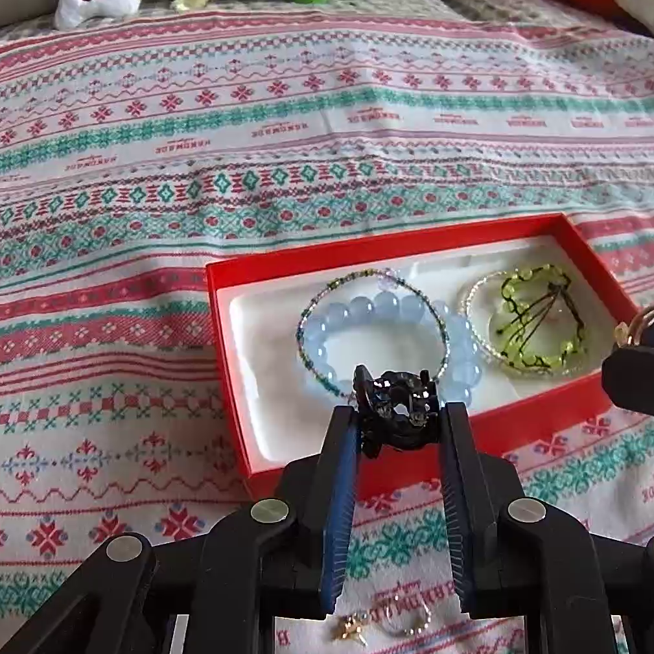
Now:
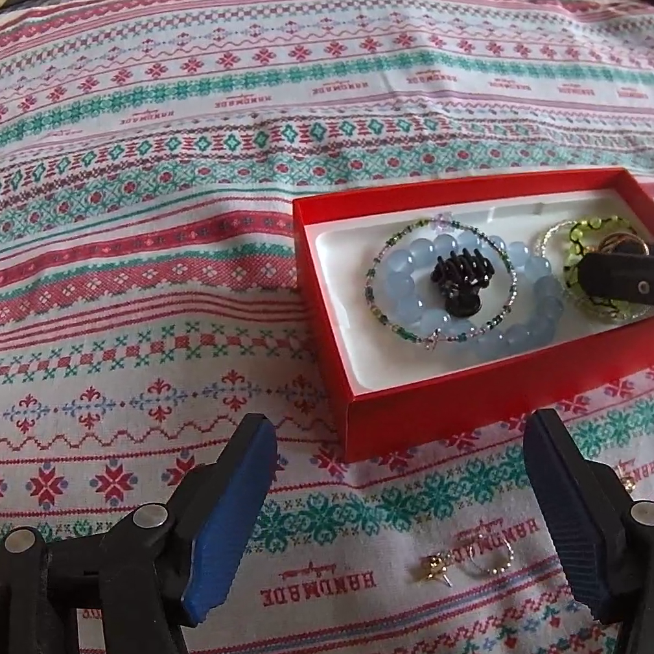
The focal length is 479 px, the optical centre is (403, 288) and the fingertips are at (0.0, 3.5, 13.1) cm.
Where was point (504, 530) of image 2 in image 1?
[422, 592]
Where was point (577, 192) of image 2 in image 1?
[510, 241]
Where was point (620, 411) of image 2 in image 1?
[548, 471]
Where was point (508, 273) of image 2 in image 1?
[438, 328]
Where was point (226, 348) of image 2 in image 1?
[149, 410]
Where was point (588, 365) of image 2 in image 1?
[517, 421]
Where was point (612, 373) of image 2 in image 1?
[544, 428]
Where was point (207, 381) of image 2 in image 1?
[130, 443]
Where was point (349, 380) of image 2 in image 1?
[249, 455]
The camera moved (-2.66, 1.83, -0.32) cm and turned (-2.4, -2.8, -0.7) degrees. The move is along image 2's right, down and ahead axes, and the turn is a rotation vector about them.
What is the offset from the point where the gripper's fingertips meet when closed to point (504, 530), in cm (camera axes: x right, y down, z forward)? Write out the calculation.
In image 1: (422, 592)
Lens distortion: too large to triangulate
Estimated depth ≈ 17.3 cm
Right of the camera ≈ 4.1 cm
Down from the camera ≈ 9.8 cm
Offset = (right, down, depth) - fingertips = (4.1, 9.8, 17.3) - (0.0, 3.5, 13.1) = (4.1, 6.3, 4.2) cm
Between the fingers? no
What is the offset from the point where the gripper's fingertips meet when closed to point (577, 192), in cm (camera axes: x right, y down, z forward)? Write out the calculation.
In image 1: (510, 241)
Lens distortion: too large to triangulate
Estimated depth ≈ 24.3 cm
Right of the camera ≈ 9.4 cm
Down from the camera ≈ -5.2 cm
Offset = (right, down, depth) - fingertips = (9.4, -5.2, 24.3) - (0.0, 3.5, 13.1) = (9.4, -8.7, 11.2) cm
Between the fingers? no
